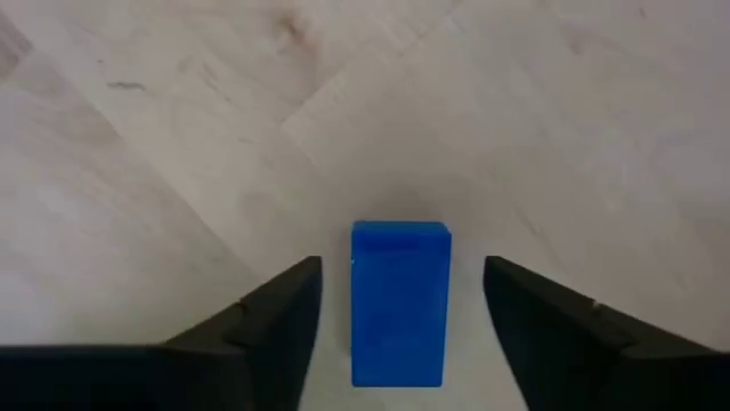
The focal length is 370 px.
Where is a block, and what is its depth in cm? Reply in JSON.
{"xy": [402, 249], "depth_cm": 13.1}
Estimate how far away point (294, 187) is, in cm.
14.2
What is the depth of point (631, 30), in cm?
12.6
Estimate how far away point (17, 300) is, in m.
0.16
